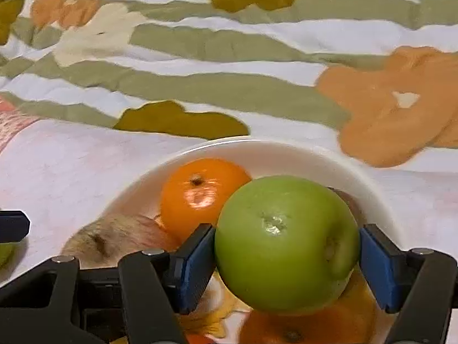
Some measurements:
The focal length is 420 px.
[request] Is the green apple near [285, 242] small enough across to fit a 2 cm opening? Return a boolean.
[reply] false
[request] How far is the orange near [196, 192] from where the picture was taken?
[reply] 22.7 cm
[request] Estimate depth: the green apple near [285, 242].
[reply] 11.7 cm
